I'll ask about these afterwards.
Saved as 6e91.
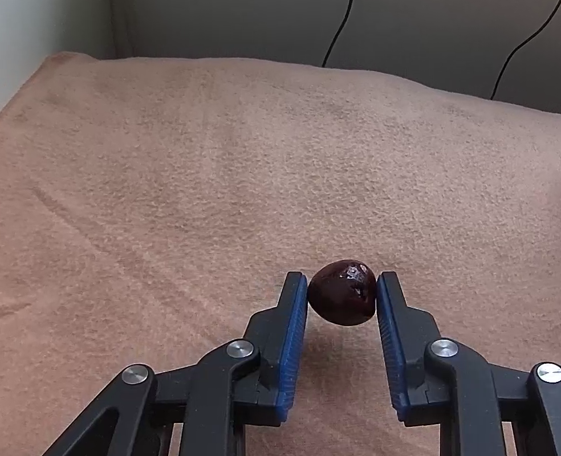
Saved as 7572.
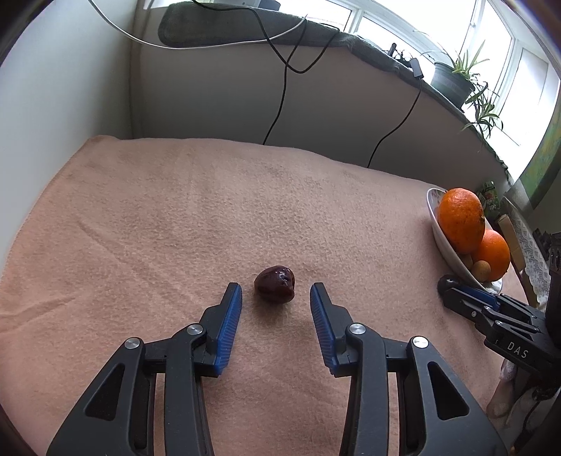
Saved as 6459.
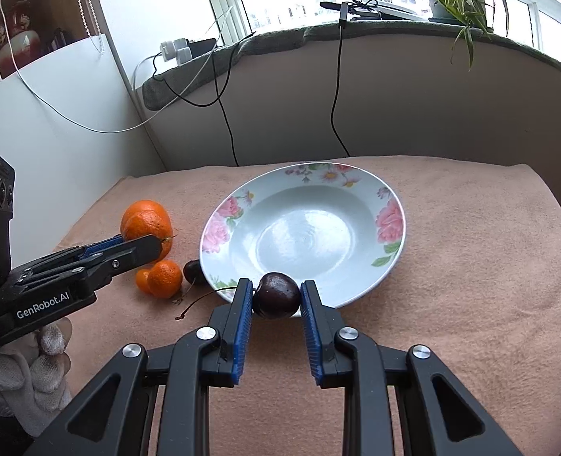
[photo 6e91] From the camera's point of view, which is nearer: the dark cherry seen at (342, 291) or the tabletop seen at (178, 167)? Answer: dark cherry
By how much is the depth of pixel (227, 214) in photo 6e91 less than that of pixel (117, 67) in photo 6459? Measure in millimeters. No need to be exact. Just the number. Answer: 258
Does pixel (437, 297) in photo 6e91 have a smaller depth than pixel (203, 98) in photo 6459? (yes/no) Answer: Yes
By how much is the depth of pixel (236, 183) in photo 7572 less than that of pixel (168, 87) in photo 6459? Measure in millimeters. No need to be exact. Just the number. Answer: 256
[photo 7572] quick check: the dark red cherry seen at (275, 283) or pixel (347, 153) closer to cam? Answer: dark red cherry seen at (275, 283)
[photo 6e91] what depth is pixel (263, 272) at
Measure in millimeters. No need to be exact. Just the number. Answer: 145
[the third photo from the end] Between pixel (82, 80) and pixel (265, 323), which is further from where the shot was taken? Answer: pixel (82, 80)
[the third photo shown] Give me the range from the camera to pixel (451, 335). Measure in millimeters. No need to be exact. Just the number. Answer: 127
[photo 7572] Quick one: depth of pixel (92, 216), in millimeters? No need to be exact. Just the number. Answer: 123
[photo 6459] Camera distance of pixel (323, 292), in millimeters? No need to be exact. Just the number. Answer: 164
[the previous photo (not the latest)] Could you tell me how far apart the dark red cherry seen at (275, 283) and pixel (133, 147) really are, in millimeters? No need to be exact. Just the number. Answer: 212
